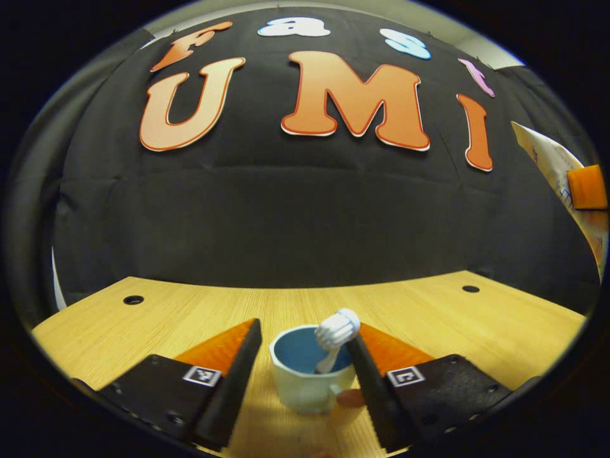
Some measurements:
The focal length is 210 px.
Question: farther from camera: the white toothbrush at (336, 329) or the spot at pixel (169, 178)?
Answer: spot at pixel (169, 178)

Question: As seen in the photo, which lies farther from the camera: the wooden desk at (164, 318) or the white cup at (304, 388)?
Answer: wooden desk

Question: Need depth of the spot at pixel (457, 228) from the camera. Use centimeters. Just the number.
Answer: 52.4

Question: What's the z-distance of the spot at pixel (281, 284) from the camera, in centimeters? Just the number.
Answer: 50.9

